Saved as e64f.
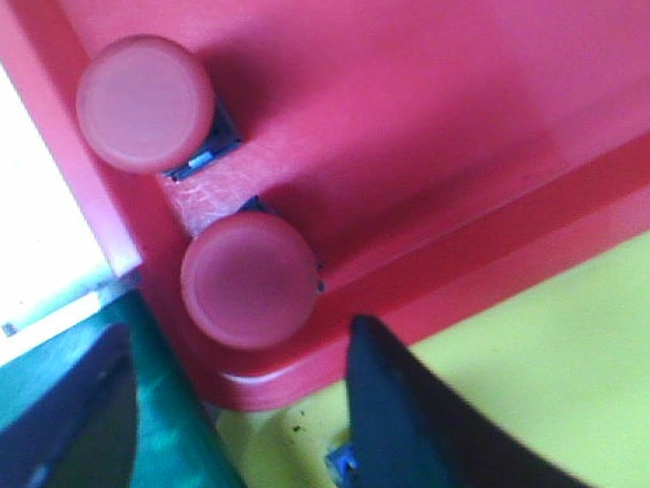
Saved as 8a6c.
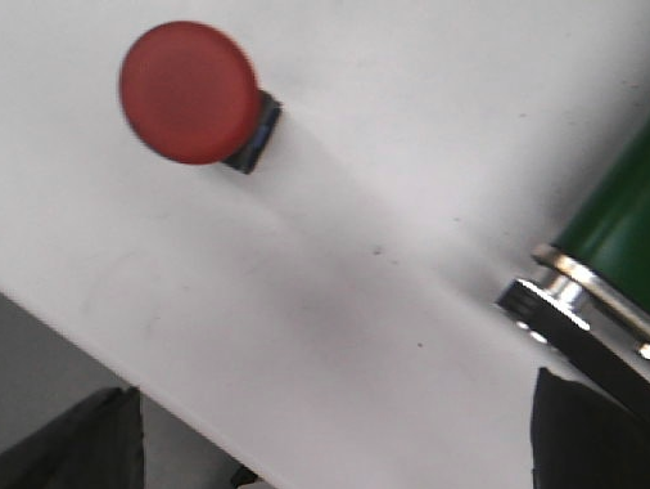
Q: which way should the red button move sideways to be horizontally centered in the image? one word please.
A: Right.
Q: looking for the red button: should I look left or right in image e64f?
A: Left.
